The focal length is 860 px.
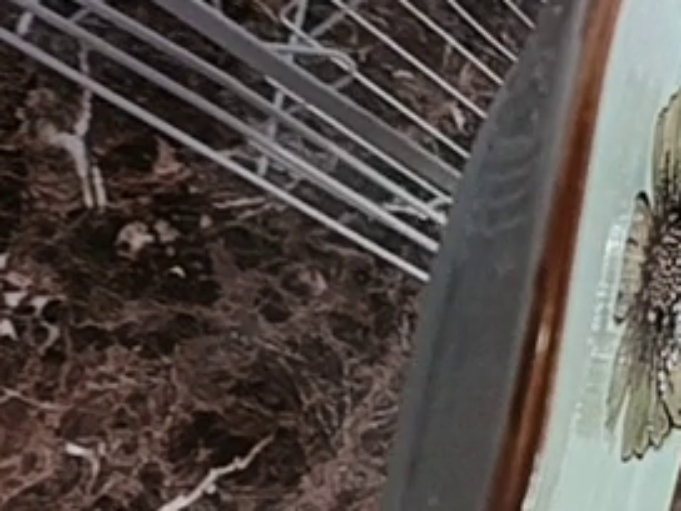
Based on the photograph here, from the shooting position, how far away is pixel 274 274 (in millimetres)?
365

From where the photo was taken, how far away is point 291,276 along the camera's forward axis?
0.372 m

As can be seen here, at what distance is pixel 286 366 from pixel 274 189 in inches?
3.02

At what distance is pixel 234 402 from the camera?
0.340 meters

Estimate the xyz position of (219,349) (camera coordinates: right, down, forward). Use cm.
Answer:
(-4.8, 3.7, 33.9)

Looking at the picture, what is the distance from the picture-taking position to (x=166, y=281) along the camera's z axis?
1.073 feet

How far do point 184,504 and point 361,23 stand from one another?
0.253 m

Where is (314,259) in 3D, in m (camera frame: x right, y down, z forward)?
(-0.012, 0.002, 0.382)

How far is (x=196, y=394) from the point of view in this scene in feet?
1.076

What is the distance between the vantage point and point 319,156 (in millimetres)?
394

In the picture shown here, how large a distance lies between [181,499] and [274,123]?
167mm

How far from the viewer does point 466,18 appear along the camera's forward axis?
49.9 centimetres

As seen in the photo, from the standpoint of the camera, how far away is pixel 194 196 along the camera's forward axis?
13.47 inches

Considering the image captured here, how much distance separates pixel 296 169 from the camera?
383mm

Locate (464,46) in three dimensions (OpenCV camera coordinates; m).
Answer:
(0.073, -0.122, 0.491)
